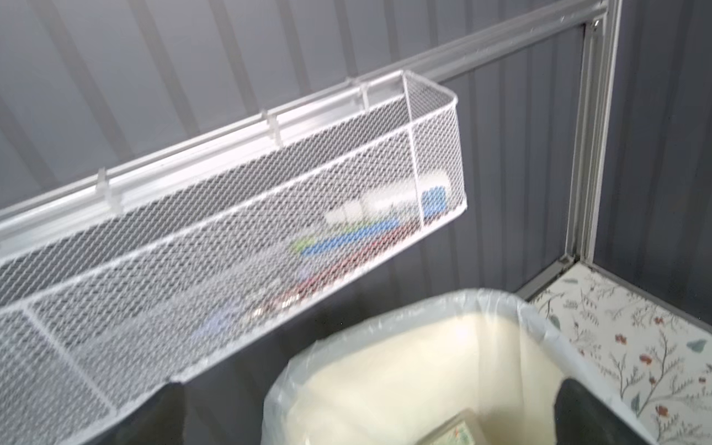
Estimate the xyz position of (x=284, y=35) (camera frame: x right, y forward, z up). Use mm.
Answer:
(-66, 337, 165)

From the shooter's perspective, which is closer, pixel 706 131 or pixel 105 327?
pixel 105 327

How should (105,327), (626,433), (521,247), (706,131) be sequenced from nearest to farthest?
1. (626,433)
2. (105,327)
3. (706,131)
4. (521,247)

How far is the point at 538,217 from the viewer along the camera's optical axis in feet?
2.222

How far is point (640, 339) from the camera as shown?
1.913ft

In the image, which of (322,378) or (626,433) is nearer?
(626,433)

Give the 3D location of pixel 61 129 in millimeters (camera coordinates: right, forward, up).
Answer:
(-227, 290, 68)

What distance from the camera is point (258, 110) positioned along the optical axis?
355 mm

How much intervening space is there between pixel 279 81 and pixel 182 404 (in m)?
0.306

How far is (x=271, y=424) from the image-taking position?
297 mm

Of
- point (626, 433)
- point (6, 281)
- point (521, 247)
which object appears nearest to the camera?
point (626, 433)

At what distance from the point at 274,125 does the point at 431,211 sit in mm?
164

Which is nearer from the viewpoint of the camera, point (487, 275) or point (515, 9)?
point (515, 9)

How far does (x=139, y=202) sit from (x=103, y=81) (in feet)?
0.302

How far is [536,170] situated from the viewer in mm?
619

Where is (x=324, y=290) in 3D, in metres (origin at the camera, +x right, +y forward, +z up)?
(-0.025, 0.311, -0.050)

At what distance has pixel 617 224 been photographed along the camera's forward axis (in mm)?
682

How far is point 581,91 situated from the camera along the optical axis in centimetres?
59.4

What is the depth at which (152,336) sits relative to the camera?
0.872 feet

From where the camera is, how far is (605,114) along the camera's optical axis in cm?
59.8

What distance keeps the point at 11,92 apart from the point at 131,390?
0.703 feet

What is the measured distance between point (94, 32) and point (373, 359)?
0.339 meters

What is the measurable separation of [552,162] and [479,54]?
0.952ft
